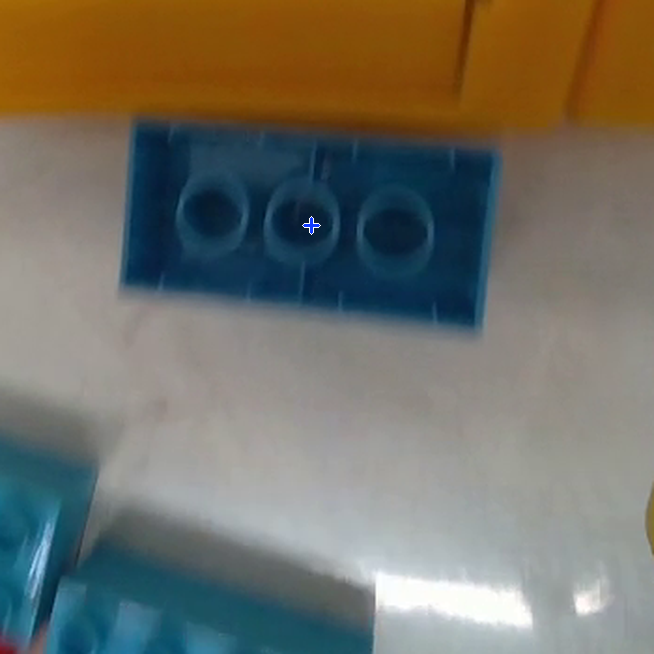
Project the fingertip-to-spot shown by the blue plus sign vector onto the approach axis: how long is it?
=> 48 mm
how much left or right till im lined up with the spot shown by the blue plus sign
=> Right 6 mm
